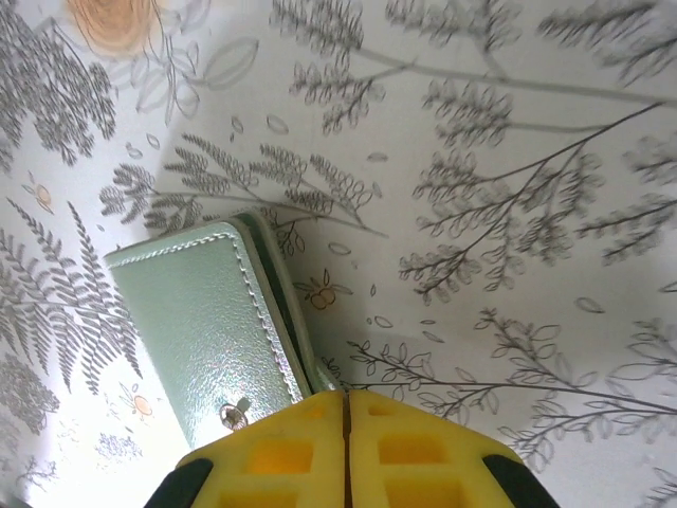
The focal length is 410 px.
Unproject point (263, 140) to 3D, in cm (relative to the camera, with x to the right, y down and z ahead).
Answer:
(-2.1, -3.1, 11.3)

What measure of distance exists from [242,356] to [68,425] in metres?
0.181

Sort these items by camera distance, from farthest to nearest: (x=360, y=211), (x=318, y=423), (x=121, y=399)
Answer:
(x=121, y=399)
(x=360, y=211)
(x=318, y=423)

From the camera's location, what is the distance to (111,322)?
175 mm

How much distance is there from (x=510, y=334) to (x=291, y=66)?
85 millimetres

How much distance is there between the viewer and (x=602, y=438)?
9.9 centimetres

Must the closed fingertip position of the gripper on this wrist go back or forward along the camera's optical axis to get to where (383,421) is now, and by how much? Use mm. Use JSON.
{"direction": "back", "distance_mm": 19}

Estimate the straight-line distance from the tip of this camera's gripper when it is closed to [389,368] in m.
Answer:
0.029

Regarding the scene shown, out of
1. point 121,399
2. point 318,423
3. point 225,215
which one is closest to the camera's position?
point 318,423

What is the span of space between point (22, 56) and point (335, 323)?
14.5 centimetres

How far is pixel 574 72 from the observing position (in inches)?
3.06

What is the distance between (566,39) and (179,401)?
146mm

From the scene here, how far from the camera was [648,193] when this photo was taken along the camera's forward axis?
7.9cm

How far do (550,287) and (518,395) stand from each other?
3.1 centimetres

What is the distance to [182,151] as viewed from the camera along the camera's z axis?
127mm

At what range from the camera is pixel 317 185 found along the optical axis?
0.361 feet

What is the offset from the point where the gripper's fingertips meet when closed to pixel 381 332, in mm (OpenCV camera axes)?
(10, -13, 23)

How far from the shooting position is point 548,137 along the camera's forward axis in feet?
0.273

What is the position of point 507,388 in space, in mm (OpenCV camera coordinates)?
(42, 35, 105)

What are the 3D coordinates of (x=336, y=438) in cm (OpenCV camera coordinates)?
(-0.1, 3.1, 6.9)

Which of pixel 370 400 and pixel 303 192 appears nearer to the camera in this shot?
pixel 370 400

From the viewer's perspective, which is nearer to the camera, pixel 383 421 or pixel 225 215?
pixel 383 421

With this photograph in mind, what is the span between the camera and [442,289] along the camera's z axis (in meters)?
0.104

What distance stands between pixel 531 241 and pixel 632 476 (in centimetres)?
6.3

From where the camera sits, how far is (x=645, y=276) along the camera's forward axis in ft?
0.275

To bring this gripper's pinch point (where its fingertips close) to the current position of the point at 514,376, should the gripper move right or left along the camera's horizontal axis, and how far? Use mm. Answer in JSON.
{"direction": "right", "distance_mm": 42}

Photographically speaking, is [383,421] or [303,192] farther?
[303,192]
